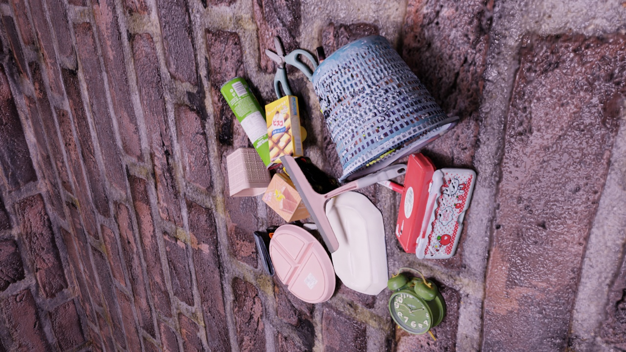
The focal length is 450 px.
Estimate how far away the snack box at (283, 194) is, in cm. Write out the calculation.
Edge pixels: (275, 173), (302, 220)
True size across the view ~ 12.9 cm
Size in the image = sqrt((302 - 275)**2 + (220 - 173)**2) = 54 px
Distance = focal length * true size / size in the image = 450 * 12.9 / 54 = 107.5 cm
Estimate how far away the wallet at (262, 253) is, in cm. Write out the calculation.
Edge pixels: (262, 231), (270, 275)
True size across the view ~ 12.8 cm
Size in the image = sqrt((270 - 262)**2 + (275 - 231)**2) = 45 px
Distance = focal length * true size / size in the image = 450 * 12.8 / 45 = 128.0 cm
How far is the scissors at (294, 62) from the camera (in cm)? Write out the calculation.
Edge pixels: (277, 36), (292, 94)
True size across the view ~ 13.5 cm
Size in the image = sqrt((292 - 277)**2 + (94 - 36)**2) = 60 px
Distance = focal length * true size / size in the image = 450 * 13.5 / 60 = 101.2 cm
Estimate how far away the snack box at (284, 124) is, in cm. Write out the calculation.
Edge pixels: (286, 95), (292, 156)
True size across the view ~ 14.0 cm
Size in the image = sqrt((292 - 286)**2 + (156 - 95)**2) = 61 px
Distance = focal length * true size / size in the image = 450 * 14.0 / 61 = 103.3 cm
